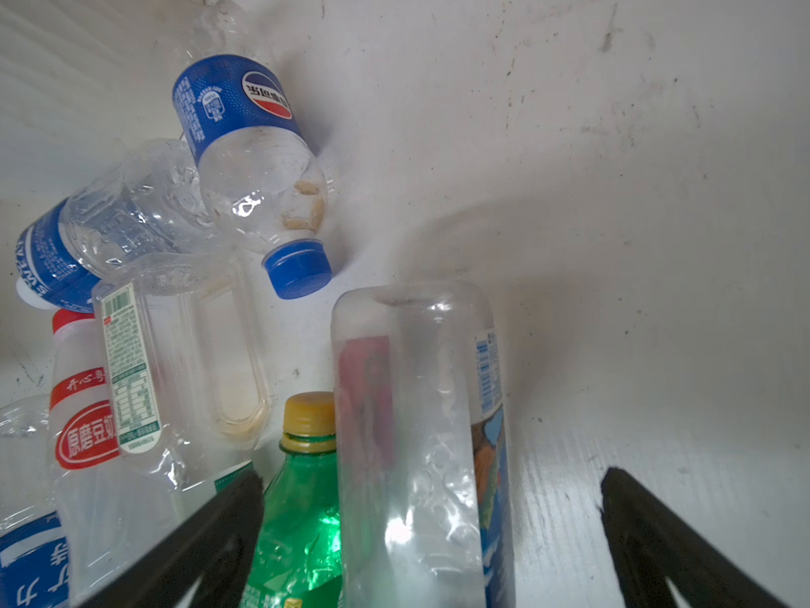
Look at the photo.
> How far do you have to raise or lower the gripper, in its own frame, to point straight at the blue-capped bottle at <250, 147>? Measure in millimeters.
75 millimeters up
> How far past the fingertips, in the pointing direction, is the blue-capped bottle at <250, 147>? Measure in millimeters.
~115 millimeters
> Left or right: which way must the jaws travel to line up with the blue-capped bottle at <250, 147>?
Left
